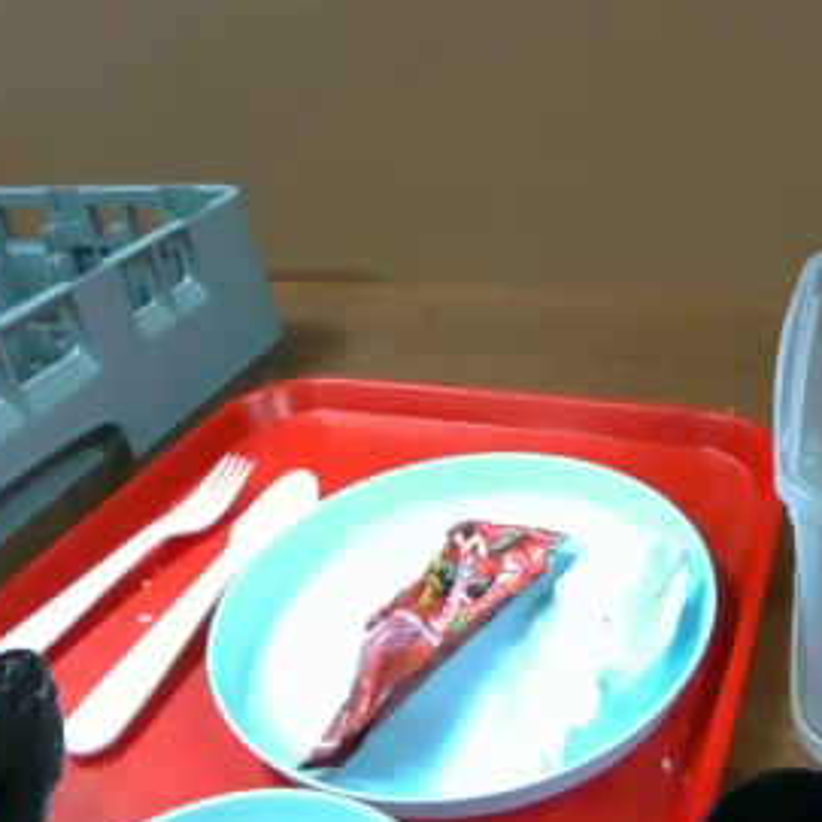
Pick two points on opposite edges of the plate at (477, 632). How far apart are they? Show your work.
Actual span ~ 17.8 cm
Edges: (210, 636), (705, 636)
Span in pixels = 705 - 210 = 495 px
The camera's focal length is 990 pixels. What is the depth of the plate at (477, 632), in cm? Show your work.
Depth = focal length * actual span / span in pixels = 990 * 17.8 / 495 = 35.6 cm
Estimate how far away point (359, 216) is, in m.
0.70
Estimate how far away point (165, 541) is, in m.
0.44
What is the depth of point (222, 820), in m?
0.25
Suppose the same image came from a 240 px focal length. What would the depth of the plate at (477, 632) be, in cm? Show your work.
Depth = focal length * actual span / span in pixels = 240 * 17.8 / 495 = 8.6 cm
